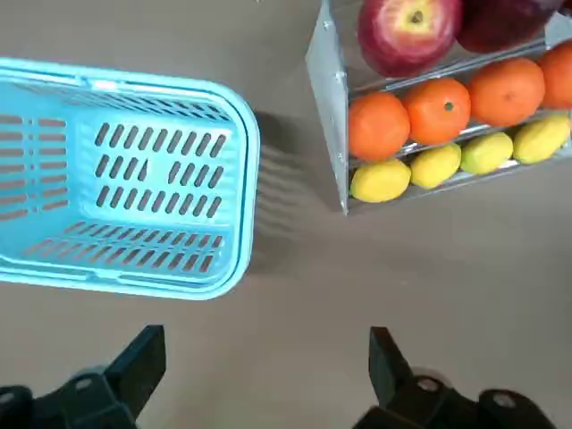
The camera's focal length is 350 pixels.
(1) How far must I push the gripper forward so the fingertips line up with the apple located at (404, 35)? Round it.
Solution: Around 0.13 meters to go.
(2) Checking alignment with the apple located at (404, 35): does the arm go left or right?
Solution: Easy: right.
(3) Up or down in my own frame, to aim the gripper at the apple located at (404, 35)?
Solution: It's up.
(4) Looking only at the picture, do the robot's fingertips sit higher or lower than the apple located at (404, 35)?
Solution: In the picture, the robot's fingertips appear lower than the apple located at (404, 35).
